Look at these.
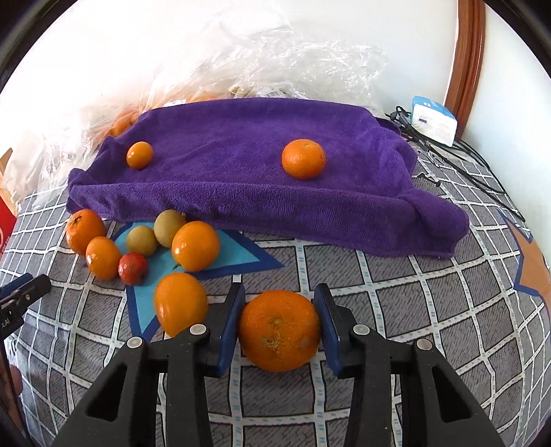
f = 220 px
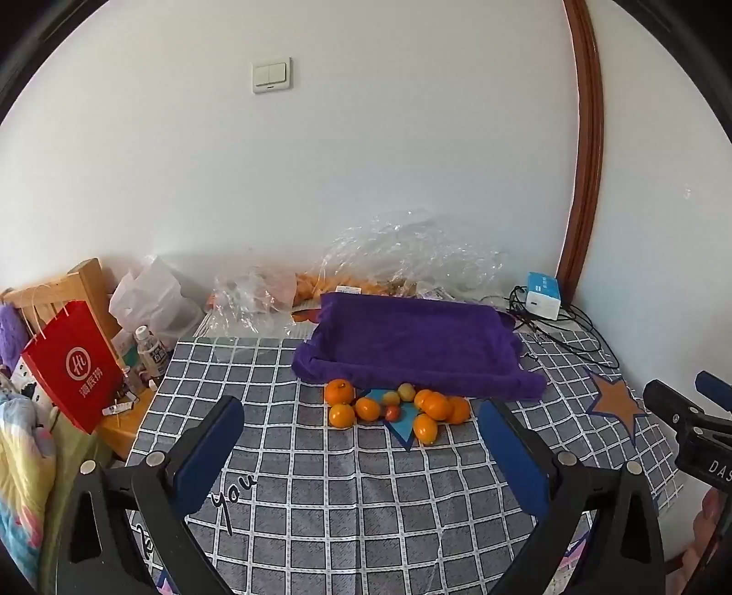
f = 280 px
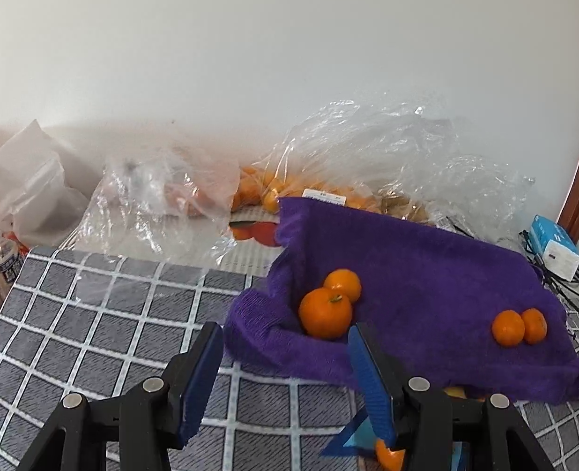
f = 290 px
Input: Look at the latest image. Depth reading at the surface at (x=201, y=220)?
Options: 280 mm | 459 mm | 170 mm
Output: 280 mm
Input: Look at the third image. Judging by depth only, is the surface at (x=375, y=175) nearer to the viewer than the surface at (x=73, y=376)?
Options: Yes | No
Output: No
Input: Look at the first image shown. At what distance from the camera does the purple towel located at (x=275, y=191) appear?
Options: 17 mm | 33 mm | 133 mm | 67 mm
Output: 133 mm
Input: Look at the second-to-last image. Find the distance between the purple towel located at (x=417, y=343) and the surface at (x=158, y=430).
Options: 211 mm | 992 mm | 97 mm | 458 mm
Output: 458 mm
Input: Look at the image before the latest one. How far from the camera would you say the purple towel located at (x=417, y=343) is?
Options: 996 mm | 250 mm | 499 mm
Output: 499 mm
